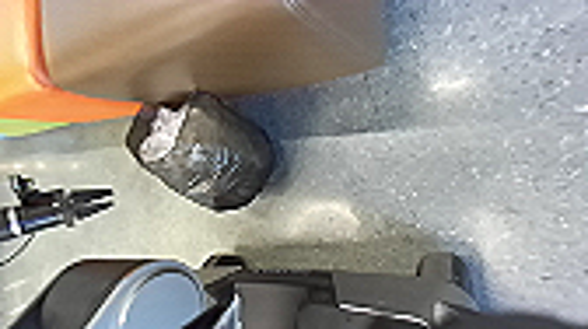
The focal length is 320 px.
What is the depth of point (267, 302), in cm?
60.6
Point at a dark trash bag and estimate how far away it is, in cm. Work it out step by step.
Location: (211, 159)
Edge pixels: (174, 186), (228, 108)
Size in pixels = sqrt((228 - 174)^2 + (186 - 108)^2) = 95 px
Real size ≈ 20.2 cm
Distance from the camera = focal length * real size / size in pixels = 320 * 20.2 / 95 = 68.0 cm
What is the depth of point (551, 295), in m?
0.55
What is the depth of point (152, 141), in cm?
76.8
